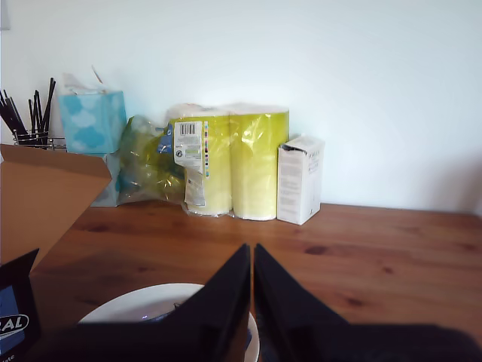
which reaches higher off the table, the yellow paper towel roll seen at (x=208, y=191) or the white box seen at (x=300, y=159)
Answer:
the yellow paper towel roll
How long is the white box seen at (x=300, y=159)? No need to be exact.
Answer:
17 cm
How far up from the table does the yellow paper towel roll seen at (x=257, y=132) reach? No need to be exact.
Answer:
21 cm
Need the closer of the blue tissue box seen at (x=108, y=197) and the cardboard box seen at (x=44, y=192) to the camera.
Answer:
the cardboard box
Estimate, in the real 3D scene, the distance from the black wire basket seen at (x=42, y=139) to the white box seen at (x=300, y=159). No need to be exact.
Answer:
63 cm
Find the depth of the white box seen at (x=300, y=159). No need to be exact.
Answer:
61 cm
